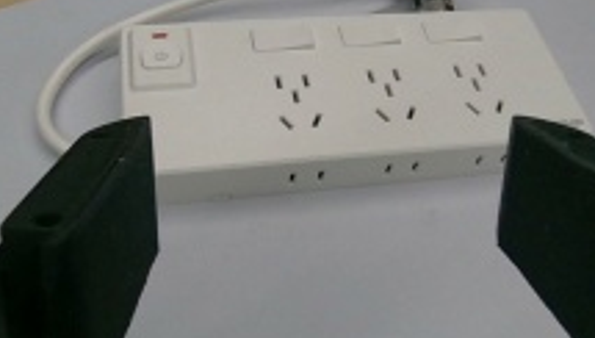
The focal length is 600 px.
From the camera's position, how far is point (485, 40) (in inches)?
11.90

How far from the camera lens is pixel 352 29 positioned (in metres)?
0.299

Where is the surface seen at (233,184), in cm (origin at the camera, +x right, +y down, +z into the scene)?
(-2.7, 0.6, 25.8)

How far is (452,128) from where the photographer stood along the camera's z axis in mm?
270

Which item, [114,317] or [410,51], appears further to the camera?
[410,51]

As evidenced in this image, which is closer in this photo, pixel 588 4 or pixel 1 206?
pixel 1 206

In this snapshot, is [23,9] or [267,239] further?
[23,9]

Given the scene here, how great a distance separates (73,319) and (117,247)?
1.3 cm

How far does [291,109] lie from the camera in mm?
268

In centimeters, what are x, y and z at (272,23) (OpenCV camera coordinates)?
(-1.2, -7.2, 29.6)

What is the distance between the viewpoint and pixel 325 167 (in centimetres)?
26.1

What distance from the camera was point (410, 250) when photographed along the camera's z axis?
25.9cm

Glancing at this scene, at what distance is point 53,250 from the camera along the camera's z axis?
0.070 m

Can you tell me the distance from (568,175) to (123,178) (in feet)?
0.213

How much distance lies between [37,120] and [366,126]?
14.9 cm

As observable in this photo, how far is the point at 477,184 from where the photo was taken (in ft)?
0.925

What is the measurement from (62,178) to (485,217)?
223 mm
